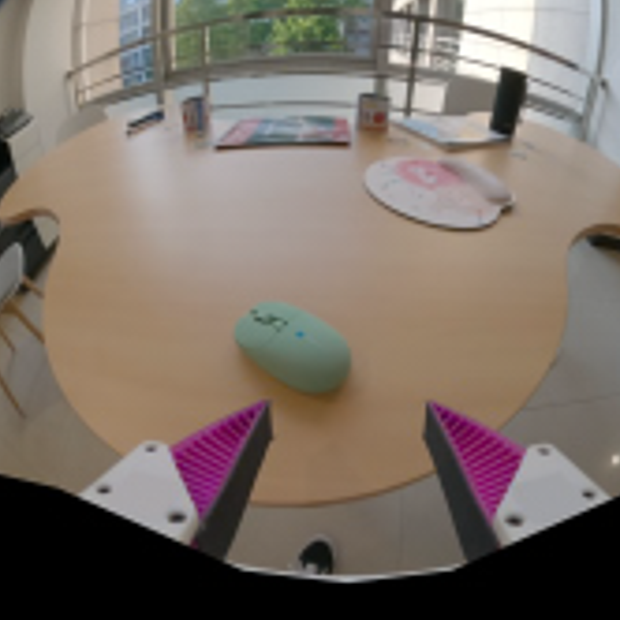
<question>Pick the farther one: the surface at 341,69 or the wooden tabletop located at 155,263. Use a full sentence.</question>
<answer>Between the surface at 341,69 and the wooden tabletop located at 155,263, the object deeper in the scene is the surface at 341,69.</answer>
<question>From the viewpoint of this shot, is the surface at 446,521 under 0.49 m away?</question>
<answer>no</answer>
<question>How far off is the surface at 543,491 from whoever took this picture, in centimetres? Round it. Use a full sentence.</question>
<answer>The distance between the lens and the surface at 543,491 is 7 cm.</answer>
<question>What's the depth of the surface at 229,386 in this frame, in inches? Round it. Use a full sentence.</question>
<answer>The camera sees the surface at 229,386 at a depth of 10 in.</answer>
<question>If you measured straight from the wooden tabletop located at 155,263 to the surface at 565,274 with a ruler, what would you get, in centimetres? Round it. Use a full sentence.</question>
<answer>A straight line from the wooden tabletop located at 155,263 to the surface at 565,274 would be 51 cm long.</answer>
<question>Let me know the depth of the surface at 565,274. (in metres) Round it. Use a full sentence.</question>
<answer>The estimated depth of the surface at 565,274 from the camera is 0.32 m.</answer>
